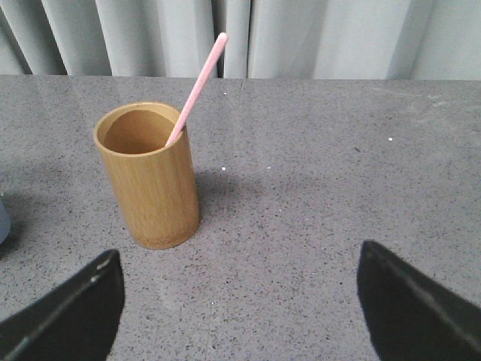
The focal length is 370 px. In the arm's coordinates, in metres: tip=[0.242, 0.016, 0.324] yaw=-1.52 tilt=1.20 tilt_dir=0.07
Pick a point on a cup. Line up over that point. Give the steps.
Cup: pixel (151, 174)
Where the gripper would land: below the picture
Error right in the picture ≈ -0.083 m
Error up in the picture ≈ 0.163 m
Picture right, in the arm's axes = (cos(yaw), sin(yaw)) = (cos(-1.52), sin(-1.52)) = (0.051, -0.999)
Picture up, in the arm's axes = (-sin(yaw), cos(yaw)) = (0.999, 0.051)
Move = error right * picture right + error up * picture up = -0.083 * (0.051, -0.999) + 0.163 * (0.999, 0.051) = (0.159, 0.091) m
New position = tip + move = (0.242, 0.016) + (0.159, 0.091) = (0.401, 0.107) m
Length of the move = sqrt(0.159^2 + 0.091^2) = 0.183 m
Lined up to begin with (within 0.02 m)? 0.183 >= 0.02, so no
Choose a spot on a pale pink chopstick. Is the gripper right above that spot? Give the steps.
Pale pink chopstick: pixel (218, 48)
Where the gripper would land: below the picture
Error right in the picture ≈ -0.017 m
Error up in the picture ≈ 0.187 m
Picture right, in the arm's axes = (cos(yaw), sin(yaw)) = (cos(-1.52), sin(-1.52)) = (0.051, -0.999)
Picture up, in the arm's axes = (-sin(yaw), cos(yaw)) = (0.999, 0.051)
Move = error right * picture right + error up * picture up = -0.017 * (0.051, -0.999) + 0.187 * (0.999, 0.051) = (0.186, 0.027) m
New position = tip + move = (0.242, 0.016) + (0.186, 0.027) = (0.428, 0.043) m
Length of the move = sqrt(0.186^2 + 0.027^2) = 0.188 m
Lined up (within 0.02 m)? 0.188 >= 0.02, so no
